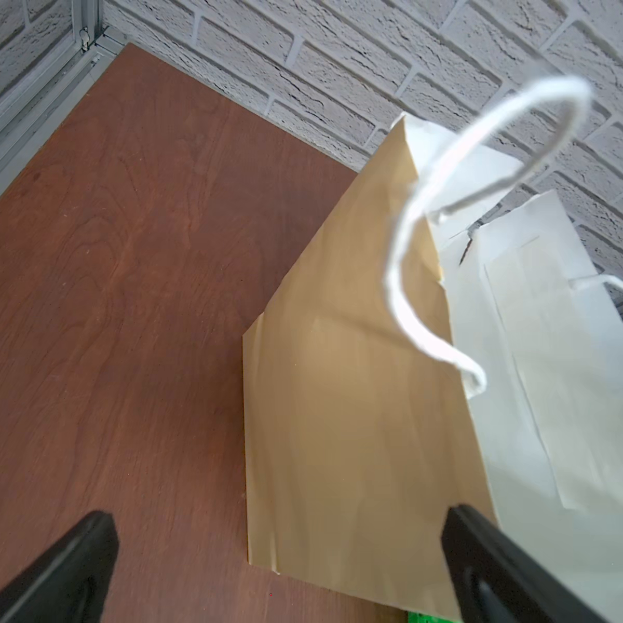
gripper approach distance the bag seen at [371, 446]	66 mm.
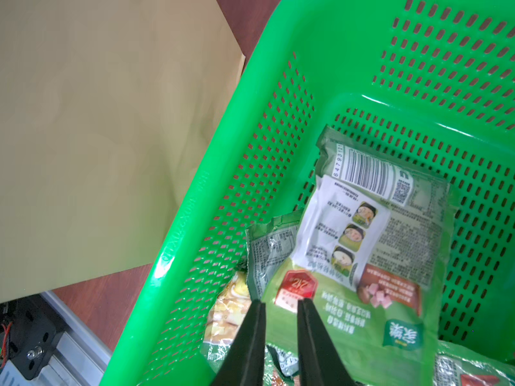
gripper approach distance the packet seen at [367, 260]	52 mm.
